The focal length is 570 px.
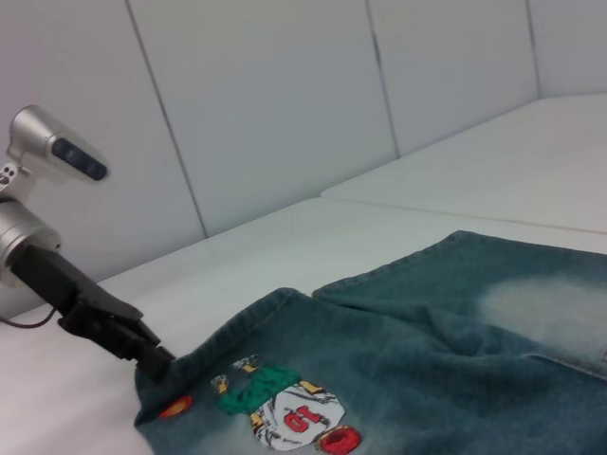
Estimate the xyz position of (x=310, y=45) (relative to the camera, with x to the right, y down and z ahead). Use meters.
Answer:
(0.003, -0.305, 0.955)

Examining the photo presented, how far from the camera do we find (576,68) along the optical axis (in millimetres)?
1122

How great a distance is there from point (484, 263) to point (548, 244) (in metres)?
0.07

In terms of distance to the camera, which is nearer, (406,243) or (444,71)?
(406,243)

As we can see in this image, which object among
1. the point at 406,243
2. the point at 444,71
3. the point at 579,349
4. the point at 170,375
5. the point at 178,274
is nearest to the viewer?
the point at 579,349

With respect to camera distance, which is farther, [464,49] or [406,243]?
[464,49]

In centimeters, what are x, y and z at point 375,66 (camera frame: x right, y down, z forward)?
(11.7, -28.7, 101.8)

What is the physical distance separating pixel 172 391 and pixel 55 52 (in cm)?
55.6

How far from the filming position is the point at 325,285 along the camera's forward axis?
57.6cm

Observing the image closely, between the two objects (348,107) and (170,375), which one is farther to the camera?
(348,107)

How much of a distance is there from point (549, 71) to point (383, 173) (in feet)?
1.47

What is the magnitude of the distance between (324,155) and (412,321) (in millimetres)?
612

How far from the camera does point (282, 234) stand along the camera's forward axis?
828 millimetres

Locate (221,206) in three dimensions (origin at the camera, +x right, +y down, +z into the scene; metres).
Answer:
(-0.144, -0.037, 0.943)

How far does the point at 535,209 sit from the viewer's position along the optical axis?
25.38 inches

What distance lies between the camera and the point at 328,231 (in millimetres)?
781

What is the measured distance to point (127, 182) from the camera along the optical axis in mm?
869

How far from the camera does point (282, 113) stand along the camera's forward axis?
95.7cm

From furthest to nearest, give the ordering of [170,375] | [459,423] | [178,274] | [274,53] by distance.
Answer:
[274,53], [178,274], [170,375], [459,423]

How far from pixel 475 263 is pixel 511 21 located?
2.531ft

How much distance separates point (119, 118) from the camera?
2.775ft

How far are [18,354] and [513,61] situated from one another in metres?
1.01

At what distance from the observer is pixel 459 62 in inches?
43.18
